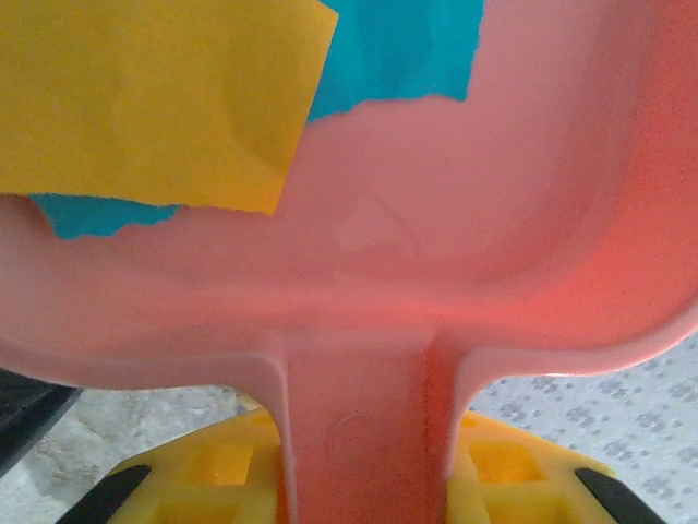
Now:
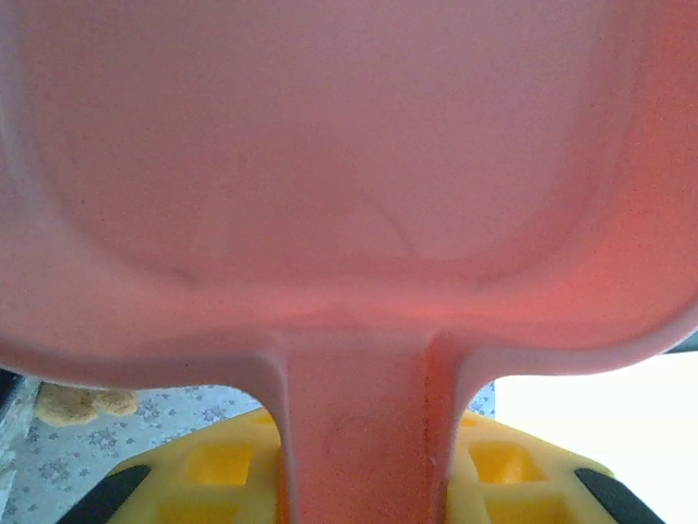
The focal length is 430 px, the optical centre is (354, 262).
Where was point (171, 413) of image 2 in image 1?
hidden
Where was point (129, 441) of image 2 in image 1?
hidden
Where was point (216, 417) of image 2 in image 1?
hidden
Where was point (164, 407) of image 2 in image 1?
hidden
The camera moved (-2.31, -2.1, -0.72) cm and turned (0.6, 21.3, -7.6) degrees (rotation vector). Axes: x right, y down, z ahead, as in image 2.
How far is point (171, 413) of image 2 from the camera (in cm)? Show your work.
Same point in image 1: hidden, so can't triangulate
Estimated depth ≈ 83.0 cm
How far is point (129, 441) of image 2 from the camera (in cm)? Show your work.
Same point in image 1: hidden, so can't triangulate
Estimated depth ≈ 79.8 cm
